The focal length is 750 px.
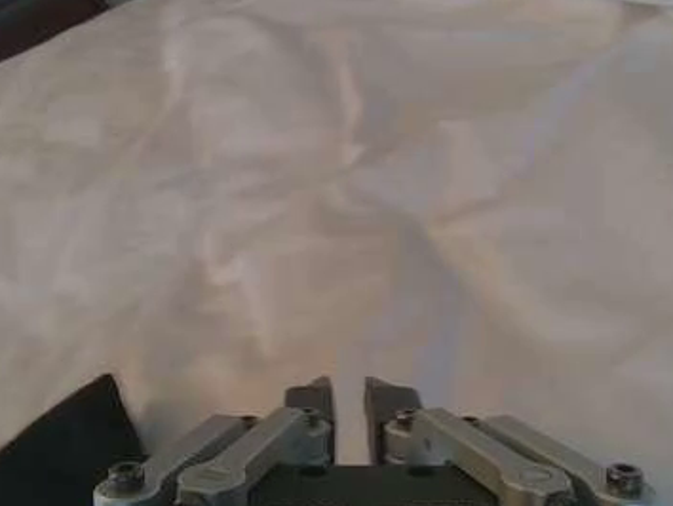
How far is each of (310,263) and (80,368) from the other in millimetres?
146

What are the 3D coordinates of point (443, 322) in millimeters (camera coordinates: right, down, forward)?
(41, 27, 289)

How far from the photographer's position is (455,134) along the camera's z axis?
402 millimetres

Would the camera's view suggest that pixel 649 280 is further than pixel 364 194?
No

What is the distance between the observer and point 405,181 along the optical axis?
387mm

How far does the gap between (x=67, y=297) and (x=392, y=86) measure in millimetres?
254

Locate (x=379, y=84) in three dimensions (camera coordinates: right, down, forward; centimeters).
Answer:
(2.9, -11.5, 50.5)

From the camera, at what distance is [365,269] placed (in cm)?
34.0

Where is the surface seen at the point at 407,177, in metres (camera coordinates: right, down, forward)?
(0.037, -0.039, 0.387)

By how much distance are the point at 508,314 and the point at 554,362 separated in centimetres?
3.2

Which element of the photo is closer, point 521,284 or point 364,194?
point 521,284

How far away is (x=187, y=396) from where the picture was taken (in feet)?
1.106

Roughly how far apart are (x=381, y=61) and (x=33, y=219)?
0.301 m

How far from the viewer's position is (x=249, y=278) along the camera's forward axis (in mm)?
391

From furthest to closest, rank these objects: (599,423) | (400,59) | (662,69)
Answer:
(400,59) → (662,69) → (599,423)

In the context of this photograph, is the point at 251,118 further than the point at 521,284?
Yes

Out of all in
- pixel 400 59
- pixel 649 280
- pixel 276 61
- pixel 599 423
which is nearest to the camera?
pixel 599 423

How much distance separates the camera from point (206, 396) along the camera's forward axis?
1.081 feet

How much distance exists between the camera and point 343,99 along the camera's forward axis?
0.507 m

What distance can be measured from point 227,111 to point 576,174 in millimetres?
334

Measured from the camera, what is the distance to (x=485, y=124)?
393 mm

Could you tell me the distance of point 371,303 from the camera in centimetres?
31.9

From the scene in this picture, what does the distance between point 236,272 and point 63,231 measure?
208 millimetres
